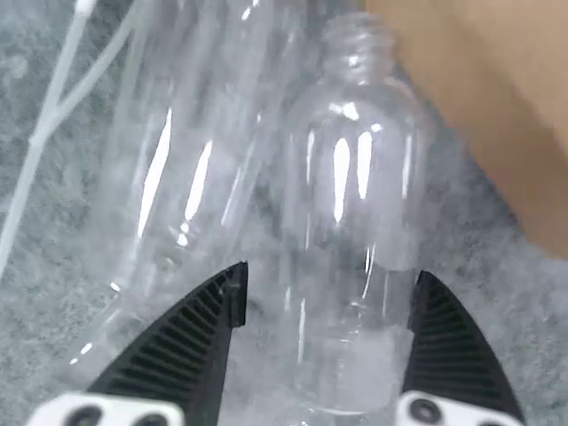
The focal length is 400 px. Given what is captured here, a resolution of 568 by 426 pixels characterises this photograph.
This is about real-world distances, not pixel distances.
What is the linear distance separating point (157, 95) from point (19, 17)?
4.7cm

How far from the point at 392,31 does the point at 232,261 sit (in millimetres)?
93

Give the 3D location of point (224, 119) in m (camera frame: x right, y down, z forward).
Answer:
(-0.023, -0.032, 0.134)

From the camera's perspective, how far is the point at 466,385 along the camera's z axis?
0.08 m

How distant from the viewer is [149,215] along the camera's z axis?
0.14m

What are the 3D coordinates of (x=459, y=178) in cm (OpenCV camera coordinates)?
(5.9, -1.3, 14.3)

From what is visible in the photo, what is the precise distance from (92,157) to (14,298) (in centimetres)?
6.0

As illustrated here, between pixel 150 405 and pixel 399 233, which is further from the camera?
pixel 399 233

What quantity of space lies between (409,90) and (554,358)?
0.12 metres

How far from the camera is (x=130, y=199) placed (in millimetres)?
136

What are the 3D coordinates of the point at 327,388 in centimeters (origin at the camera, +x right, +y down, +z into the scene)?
(1.4, 6.8, 15.8)

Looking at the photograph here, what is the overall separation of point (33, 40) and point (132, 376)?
108mm

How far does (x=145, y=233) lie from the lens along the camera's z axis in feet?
0.46

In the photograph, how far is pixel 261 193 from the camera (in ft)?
0.47

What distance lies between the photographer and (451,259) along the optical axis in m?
0.15

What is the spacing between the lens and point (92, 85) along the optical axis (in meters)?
0.13

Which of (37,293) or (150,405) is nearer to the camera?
(150,405)

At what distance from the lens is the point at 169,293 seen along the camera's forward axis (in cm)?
14.6

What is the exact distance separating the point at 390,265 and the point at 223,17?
0.10 meters

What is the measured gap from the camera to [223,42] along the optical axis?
0.422 ft
